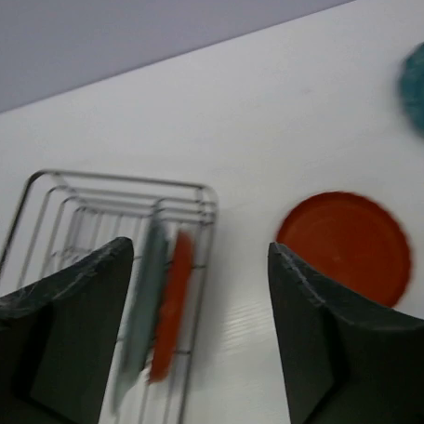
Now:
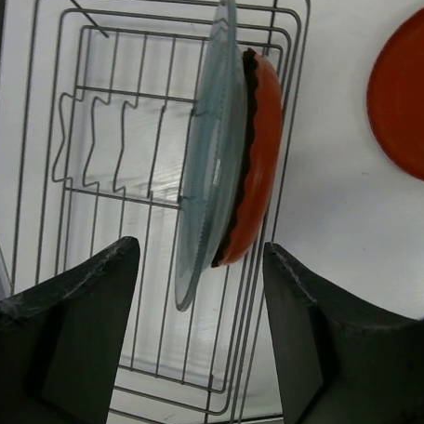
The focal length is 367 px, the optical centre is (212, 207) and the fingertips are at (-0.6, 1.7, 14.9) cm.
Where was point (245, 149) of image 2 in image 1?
[162, 286]
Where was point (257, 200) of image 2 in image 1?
[172, 328]
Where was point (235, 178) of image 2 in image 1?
[154, 306]
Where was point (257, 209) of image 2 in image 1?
[171, 333]
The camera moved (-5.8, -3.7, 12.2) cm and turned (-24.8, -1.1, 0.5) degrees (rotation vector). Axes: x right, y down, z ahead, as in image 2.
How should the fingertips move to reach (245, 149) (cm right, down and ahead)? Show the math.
Match in image 1: (162, 286)
Lens distortion: small
With the camera's turn undone = (162, 286) rotated by (24.8, 1.1, -0.5) degrees = (169, 125)
Shift in x = 169 - 245 = -76 px
Pixels from centre = 169 - 212 = -43 px
Depth = (focal length * move right - pixels from centre * move ahead) / shift = (367 * (-5.8) - (-43) * 12.2) / (-76) = (-2128.6 - (-524.6)) / (-76) = -1604 / (-76) = 21.1 cm
Right of the camera = (x - centre x) * depth / focal length = (245 - 212) * 21.1 / 367 = 1.9 cm
Down from the camera = (y - centre y) * depth / focal length = (149 - 207) * 21.1 / 367 = -3.3 cm
From the fingertips = (right, down, depth) - fingertips = (1.9, -3.3, 21.1) - (-0.6, 1.7, 14.9) = (2.5, -5.0, 6.2) cm
If I closed now, would that point be between the fingertips? no
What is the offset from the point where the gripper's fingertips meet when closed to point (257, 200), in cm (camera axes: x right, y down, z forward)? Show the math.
Match in image 1: (172, 328)
Lens distortion: small
With the camera's turn undone = (172, 328) rotated by (24.8, 1.1, -0.5) degrees = (181, 165)
Shift in x = 181 - 257 = -76 px
Pixels from centre = 181 - 212 = -31 px
Depth = (focal length * move right - pixels from centre * move ahead) / shift = (367 * (-5.8) - (-31) * 12.2) / (-76) = (-2128.6 - (-378.2)) / (-76) = -1750.4 / (-76) = 23.0 cm
Right of the camera = (x - centre x) * depth / focal length = (257 - 212) * 23.0 / 367 = 2.8 cm
Down from the camera = (y - centre y) * depth / focal length = (200 - 207) * 23.0 / 367 = -0.4 cm
From the fingertips = (right, down, depth) - fingertips = (2.8, -0.4, 23.0) - (-0.6, 1.7, 14.9) = (3.4, -2.1, 8.1) cm
If I closed now, would that point be between the fingertips? no
